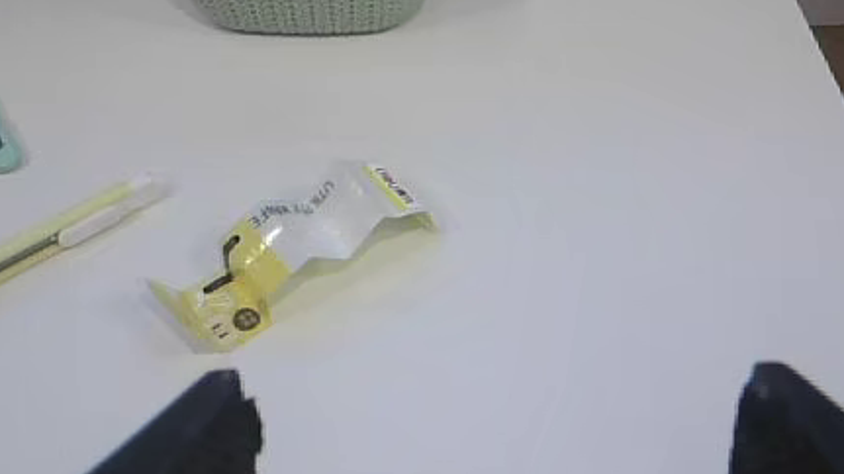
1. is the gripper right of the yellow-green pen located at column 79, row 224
yes
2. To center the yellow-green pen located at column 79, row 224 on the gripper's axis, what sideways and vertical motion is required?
left by 17.2 centimeters, then down by 11.1 centimeters
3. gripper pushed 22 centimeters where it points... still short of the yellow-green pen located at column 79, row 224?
yes
